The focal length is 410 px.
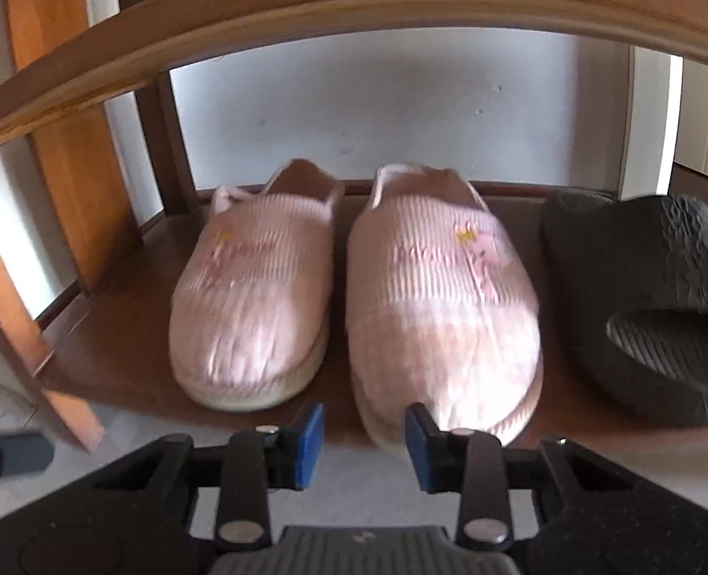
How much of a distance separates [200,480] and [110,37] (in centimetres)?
13.2

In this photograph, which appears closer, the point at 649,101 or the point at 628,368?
the point at 628,368

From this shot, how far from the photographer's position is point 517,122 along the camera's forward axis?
432 millimetres

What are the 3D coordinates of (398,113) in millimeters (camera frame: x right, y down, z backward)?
(50, -205, -458)

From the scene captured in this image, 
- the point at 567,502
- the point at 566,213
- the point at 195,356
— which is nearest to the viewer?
the point at 567,502

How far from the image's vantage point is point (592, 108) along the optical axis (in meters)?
0.396

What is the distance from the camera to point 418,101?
1.457 ft

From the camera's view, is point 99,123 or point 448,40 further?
point 448,40

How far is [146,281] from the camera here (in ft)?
1.066

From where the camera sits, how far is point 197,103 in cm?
48.7

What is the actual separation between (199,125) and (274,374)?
0.441 m

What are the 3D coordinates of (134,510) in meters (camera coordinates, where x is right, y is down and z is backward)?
(-0.038, 0.037, -0.055)

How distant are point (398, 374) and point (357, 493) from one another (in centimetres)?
15.6

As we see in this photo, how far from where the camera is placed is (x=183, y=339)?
8.45 inches

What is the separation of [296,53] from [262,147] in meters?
0.133

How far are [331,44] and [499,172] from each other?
25.3 centimetres

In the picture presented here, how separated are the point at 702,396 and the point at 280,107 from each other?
505mm

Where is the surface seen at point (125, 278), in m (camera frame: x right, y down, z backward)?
(-0.206, -0.010, -0.335)

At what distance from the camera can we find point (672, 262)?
0.164 metres

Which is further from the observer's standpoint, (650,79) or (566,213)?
(650,79)

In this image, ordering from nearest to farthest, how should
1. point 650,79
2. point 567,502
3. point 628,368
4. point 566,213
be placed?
point 567,502 < point 628,368 < point 566,213 < point 650,79

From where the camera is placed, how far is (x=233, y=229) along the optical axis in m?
0.252

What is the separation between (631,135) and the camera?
39.0cm
